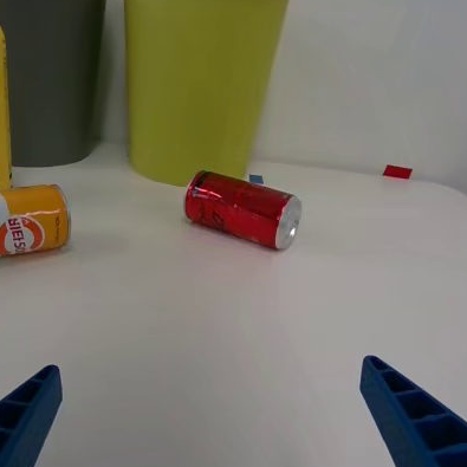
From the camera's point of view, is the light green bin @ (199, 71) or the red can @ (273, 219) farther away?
light green bin
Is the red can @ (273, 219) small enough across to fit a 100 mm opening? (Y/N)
Y.
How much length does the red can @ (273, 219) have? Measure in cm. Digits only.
11.2
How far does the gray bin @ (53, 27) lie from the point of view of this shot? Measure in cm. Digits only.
49.8
